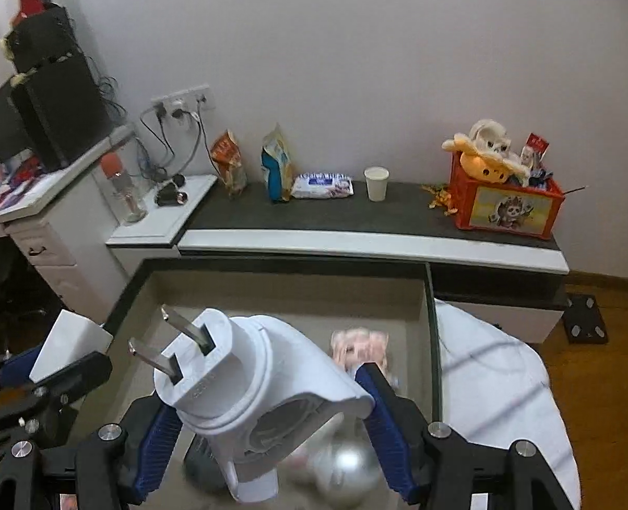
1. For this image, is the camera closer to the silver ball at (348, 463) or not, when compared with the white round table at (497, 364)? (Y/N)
Y.
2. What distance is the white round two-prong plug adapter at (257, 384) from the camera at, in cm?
7.7 centimeters.
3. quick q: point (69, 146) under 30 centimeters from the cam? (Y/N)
N.
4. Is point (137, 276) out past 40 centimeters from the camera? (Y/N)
N.
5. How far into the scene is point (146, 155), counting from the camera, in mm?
1126 millimeters.
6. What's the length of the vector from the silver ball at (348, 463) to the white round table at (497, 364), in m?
0.164 meters.
